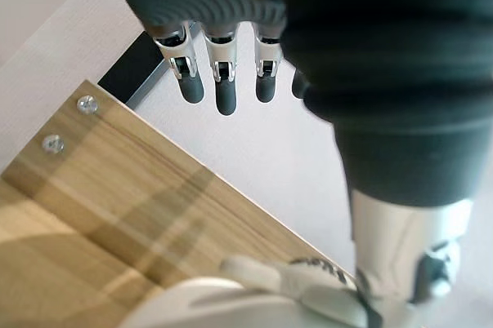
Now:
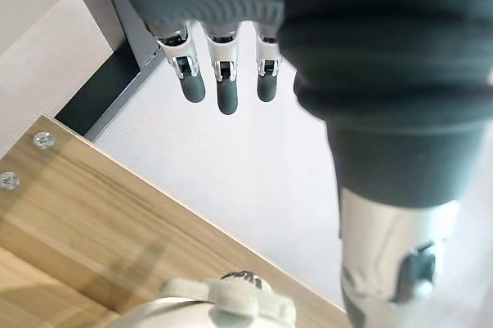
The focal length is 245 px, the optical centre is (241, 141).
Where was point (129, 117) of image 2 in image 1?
[167, 89]
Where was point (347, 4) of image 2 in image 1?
on the gripper
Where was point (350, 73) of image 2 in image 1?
on the gripper
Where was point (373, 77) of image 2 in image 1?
on the gripper
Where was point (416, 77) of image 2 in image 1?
on the gripper
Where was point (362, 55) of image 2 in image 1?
on the gripper
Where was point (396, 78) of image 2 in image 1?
on the gripper
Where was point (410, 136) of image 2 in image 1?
on the gripper
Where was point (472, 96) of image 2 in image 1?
on the gripper
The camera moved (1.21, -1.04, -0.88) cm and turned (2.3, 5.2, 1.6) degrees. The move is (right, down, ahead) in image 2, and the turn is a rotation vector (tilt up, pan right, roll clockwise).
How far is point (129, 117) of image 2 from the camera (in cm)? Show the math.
Same point in image 1: (167, 89)
Lens distortion: small
Without the rotation = (167, 89) rotated by (-2.3, -5.2, -1.6) degrees = (141, 100)
Disparity in y = 100 - 117 = -17 px
Pixels from centre = 100 - 141 = -41 px
Depth = (focal length * move down - pixels from centre * move ahead) / disparity = (245 * (-1.04) - (-41) * (-0.88)) / (-17) = (-254.8 - 36.08) / (-17) = -290.88 / (-17) = 17.1 cm
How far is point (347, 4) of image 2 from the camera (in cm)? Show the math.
Same point in image 1: it moves with the camera, so can't triangulate
Depth ≈ 4.3 cm
